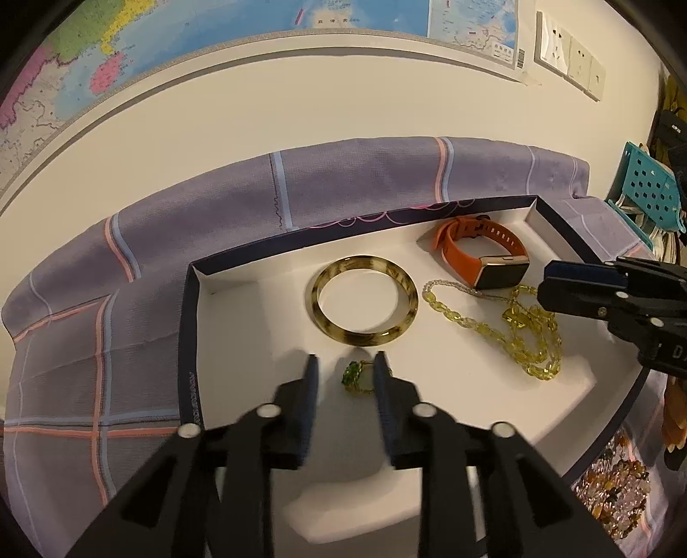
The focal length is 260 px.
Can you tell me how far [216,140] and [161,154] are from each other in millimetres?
52

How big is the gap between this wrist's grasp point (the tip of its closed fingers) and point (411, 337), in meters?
0.04

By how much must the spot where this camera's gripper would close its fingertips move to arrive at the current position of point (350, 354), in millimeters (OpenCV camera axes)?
(3, -4, 6)

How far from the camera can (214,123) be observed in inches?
6.45

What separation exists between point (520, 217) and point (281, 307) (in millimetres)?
230

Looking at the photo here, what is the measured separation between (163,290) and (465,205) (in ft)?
0.78

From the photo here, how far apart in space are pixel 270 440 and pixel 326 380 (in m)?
0.06

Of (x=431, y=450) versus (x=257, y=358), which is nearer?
(x=431, y=450)

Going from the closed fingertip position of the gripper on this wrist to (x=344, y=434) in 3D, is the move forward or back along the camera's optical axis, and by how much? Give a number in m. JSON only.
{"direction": "back", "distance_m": 0.019}

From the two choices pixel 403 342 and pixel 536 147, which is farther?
pixel 536 147

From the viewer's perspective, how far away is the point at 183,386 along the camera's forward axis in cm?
9.9

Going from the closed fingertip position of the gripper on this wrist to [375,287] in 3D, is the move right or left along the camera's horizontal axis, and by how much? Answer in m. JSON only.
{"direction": "right", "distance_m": 0.019}

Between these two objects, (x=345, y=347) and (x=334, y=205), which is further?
(x=334, y=205)

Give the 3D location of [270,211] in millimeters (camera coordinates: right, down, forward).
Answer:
(-67, -77, 221)

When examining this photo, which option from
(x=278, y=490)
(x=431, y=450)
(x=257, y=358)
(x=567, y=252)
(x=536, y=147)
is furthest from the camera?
(x=536, y=147)

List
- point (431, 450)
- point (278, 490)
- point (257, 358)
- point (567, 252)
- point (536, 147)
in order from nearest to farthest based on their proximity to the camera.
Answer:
1. point (431, 450)
2. point (278, 490)
3. point (257, 358)
4. point (567, 252)
5. point (536, 147)

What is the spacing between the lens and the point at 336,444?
4.29 inches

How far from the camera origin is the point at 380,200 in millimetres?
246

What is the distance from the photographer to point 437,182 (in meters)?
0.25

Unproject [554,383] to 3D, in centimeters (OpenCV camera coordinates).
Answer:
(13.0, 5.4, 11.8)

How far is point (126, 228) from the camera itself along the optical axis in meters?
0.17

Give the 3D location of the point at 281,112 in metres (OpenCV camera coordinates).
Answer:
(-0.054, -0.157, 0.178)

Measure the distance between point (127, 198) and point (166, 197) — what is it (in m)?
0.05

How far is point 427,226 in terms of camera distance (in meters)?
0.18

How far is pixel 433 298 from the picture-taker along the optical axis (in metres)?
0.15

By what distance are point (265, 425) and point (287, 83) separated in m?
0.23

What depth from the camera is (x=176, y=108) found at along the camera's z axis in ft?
0.46
